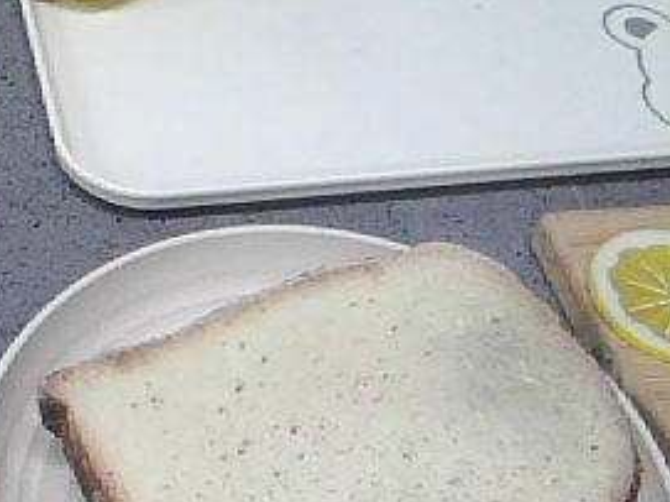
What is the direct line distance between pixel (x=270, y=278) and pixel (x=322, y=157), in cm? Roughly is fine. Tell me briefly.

Just about 8 cm.

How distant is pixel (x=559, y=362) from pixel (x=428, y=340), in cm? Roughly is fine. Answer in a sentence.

It's about 4 cm.

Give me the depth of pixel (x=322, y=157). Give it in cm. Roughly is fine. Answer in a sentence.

It's 47 cm away.

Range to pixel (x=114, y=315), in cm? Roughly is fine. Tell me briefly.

Approximately 37 cm.

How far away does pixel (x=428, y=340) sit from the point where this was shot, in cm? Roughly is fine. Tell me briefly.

34 cm or so.

